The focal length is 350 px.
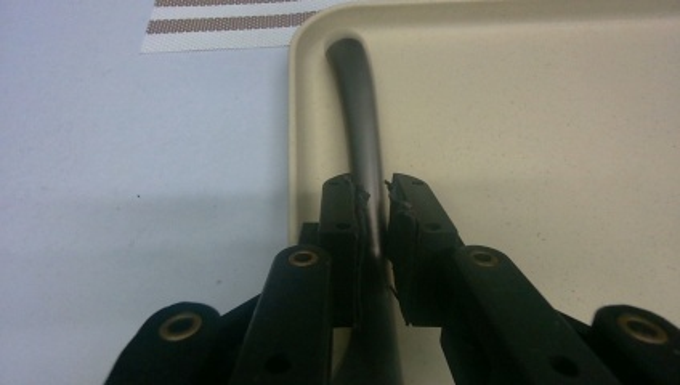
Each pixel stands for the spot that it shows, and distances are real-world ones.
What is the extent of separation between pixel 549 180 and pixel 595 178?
1.8 centimetres

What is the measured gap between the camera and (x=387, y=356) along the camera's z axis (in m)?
0.083

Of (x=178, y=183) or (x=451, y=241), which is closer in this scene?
(x=451, y=241)

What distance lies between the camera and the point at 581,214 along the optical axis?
0.410 feet

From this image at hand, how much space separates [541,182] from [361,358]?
9.7 centimetres

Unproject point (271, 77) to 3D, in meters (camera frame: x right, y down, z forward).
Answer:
(-0.032, -0.054, 0.163)

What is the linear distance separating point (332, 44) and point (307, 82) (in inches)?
0.96

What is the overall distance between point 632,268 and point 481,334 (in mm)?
98

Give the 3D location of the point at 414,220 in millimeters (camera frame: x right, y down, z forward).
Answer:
(17, 6, 79)

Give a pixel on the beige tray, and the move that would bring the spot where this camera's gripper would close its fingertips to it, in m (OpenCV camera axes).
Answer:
(562,121), offset (0.084, -0.038, 0.032)

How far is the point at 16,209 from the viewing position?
13.0 centimetres

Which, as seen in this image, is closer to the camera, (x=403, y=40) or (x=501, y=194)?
(x=501, y=194)

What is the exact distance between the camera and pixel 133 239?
0.124 metres

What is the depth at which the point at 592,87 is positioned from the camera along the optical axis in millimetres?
155

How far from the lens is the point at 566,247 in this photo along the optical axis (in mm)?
119

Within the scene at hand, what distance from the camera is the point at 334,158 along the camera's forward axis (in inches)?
5.13

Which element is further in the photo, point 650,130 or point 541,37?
point 541,37

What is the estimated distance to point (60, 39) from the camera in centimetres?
17.8
